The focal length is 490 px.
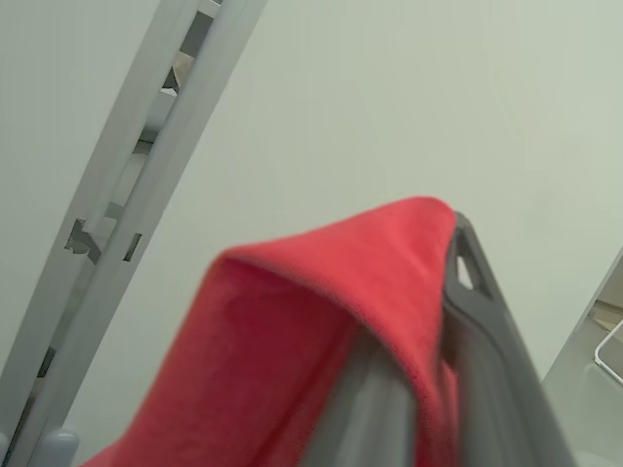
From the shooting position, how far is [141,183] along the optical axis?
1.914 ft

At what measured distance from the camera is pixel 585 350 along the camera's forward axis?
116.90 inches

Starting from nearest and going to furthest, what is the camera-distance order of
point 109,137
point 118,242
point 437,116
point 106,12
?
1. point 106,12
2. point 109,137
3. point 118,242
4. point 437,116

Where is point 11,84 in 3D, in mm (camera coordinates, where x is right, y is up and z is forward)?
(-269, 137, 492)

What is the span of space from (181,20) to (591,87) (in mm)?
679

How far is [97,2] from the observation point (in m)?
0.48

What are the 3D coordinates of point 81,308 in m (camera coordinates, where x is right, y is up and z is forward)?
(-0.252, -0.082, 0.622)

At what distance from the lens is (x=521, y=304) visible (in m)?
0.97

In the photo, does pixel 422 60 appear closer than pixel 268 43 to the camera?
No

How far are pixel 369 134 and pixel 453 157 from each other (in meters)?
0.16

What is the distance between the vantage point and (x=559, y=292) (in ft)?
3.34

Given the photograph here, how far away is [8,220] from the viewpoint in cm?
54.9

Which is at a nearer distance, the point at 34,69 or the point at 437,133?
the point at 34,69

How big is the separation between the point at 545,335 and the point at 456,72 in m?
0.71

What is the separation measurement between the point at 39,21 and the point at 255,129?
224 millimetres

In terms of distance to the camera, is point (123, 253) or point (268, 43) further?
point (123, 253)

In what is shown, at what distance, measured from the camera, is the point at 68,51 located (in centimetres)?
49.3

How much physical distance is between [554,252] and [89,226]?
82.0 centimetres

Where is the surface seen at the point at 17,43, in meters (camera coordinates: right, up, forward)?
(-0.259, 0.171, 0.477)

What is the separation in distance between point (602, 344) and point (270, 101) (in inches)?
129.61

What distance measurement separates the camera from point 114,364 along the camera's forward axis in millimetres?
669

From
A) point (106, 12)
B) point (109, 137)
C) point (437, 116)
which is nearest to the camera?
point (106, 12)

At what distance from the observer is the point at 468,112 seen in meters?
0.69
